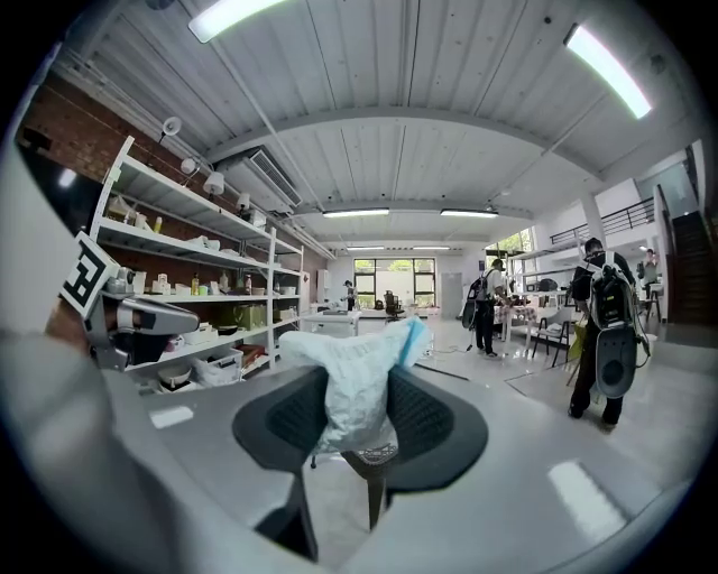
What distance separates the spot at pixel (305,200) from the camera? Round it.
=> 10 feet
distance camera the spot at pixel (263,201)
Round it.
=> 8 feet
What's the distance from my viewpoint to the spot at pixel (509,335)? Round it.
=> 7 feet
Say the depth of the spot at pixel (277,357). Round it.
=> 8 feet
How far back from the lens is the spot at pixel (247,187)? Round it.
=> 6 feet
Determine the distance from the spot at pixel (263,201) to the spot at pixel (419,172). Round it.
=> 8 feet
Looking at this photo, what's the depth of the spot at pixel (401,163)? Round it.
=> 7 feet
